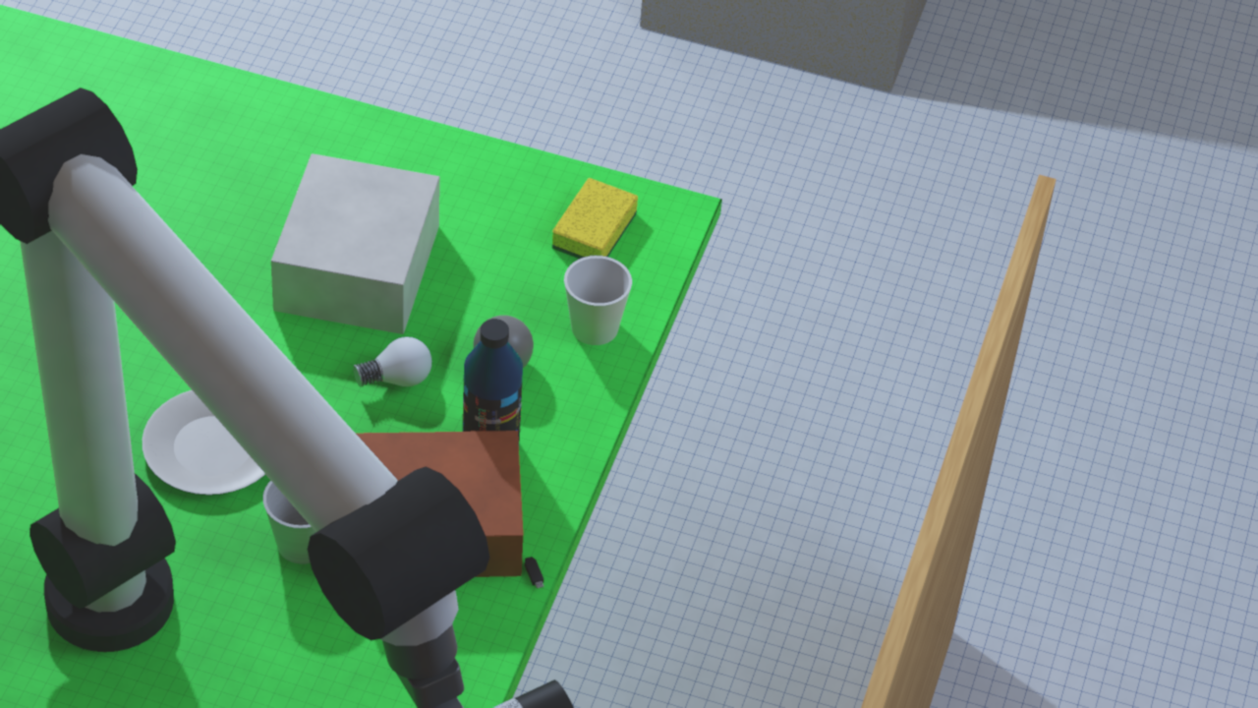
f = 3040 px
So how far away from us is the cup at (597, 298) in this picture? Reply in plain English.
About 3.41m.
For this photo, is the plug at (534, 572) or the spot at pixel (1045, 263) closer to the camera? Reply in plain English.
The plug at (534, 572) is closest.
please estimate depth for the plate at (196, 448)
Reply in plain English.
Estimated at 3.26m.
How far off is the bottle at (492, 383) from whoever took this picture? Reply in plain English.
It's 3.17m away.
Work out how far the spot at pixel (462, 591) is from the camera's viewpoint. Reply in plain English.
About 3.16m.
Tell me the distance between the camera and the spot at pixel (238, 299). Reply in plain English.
The spot at pixel (238, 299) sits about 3.41m away.
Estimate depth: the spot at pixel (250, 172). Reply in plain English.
Looks like 3.54m.
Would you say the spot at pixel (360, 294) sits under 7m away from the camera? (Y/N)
Y.
